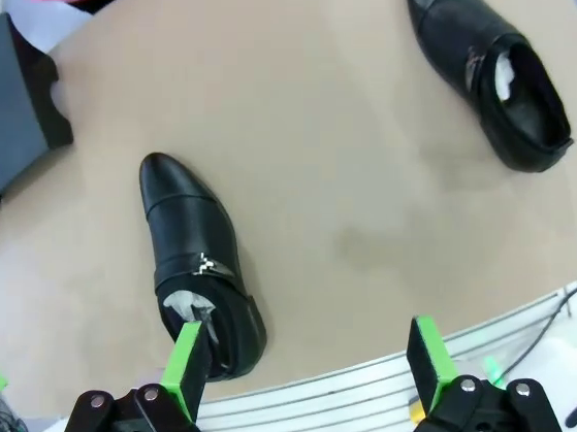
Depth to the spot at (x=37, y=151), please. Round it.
43 centimetres
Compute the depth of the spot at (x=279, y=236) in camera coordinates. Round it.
43 centimetres
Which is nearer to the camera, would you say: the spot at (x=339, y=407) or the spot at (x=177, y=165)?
the spot at (x=177, y=165)
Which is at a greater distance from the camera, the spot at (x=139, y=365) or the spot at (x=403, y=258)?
the spot at (x=139, y=365)
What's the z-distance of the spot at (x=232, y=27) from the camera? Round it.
43 centimetres
